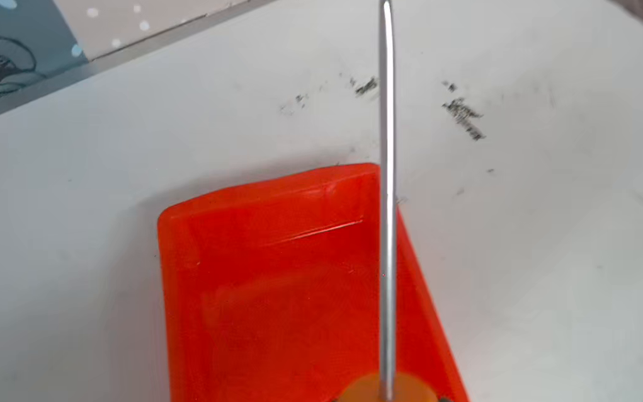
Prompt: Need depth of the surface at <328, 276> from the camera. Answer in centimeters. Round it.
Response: About 30 cm

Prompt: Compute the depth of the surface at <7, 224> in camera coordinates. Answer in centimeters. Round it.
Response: About 32 cm

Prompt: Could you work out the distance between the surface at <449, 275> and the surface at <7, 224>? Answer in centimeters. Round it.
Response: About 30 cm

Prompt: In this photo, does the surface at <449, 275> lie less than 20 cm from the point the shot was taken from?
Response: No

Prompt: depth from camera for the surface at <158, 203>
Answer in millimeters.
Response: About 326 mm

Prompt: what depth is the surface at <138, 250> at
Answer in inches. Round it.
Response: About 12 in

